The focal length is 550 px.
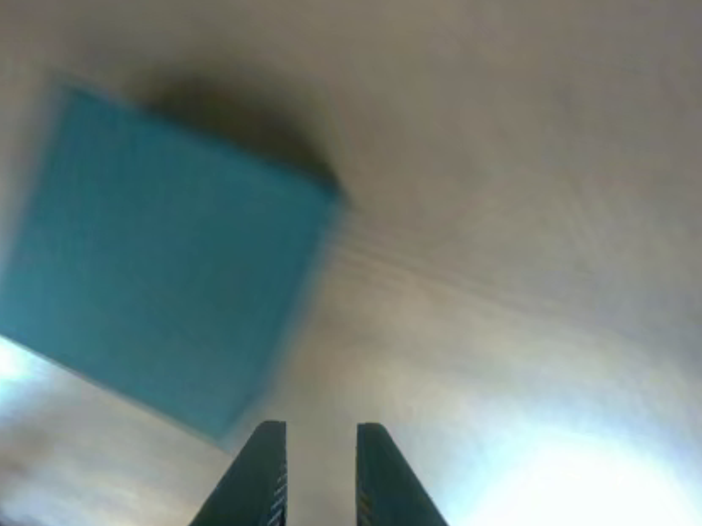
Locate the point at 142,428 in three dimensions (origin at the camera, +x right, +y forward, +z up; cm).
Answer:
(-17.2, 44.8, -13.7)

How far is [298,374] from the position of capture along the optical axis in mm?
428

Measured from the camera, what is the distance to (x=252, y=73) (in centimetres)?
41.4

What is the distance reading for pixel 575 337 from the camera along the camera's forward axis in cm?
40.2

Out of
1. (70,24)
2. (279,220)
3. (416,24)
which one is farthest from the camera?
(70,24)

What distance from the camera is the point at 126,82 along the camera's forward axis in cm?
42.5

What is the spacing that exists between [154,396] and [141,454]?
12.9cm

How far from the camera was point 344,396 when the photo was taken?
1.396ft

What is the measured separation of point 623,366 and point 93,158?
389 millimetres

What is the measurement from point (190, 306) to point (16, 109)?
255 millimetres

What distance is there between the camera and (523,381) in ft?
1.342

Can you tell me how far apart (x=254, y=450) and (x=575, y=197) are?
0.366 metres

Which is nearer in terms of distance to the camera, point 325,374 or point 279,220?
point 279,220

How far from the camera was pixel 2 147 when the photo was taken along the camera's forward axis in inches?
17.40

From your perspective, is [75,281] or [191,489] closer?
[75,281]

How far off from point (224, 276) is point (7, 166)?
9.84 inches

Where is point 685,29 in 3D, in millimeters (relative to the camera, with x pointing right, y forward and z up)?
(227, 378, 158)

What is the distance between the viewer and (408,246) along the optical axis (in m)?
0.410

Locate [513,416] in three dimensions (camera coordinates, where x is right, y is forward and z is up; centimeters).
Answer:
(11.9, 41.2, -11.3)

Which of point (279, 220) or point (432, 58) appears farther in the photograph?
point (432, 58)

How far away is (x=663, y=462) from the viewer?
40.3 centimetres

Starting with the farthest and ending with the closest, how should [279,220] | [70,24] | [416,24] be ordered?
[70,24] > [416,24] > [279,220]

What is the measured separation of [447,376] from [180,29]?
1.105 feet
